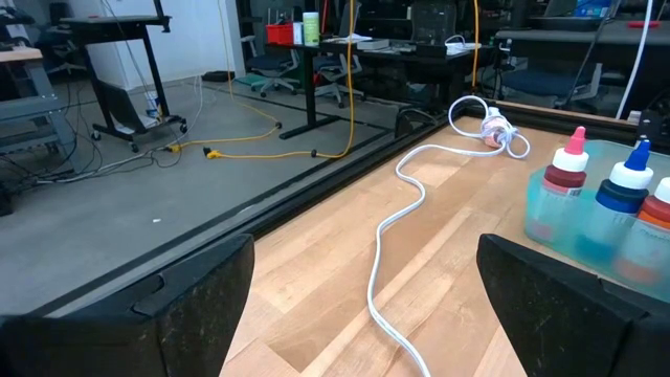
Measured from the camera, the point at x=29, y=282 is 1.41 metres away.
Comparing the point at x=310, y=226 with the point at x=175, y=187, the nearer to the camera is the point at x=310, y=226.
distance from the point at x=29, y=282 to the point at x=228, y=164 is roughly 1.27 metres
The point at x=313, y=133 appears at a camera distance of 2.99 metres.
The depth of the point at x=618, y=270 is 0.31 metres.
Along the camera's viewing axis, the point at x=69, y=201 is 1.99 metres out.
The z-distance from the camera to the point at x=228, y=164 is 2.42 metres.
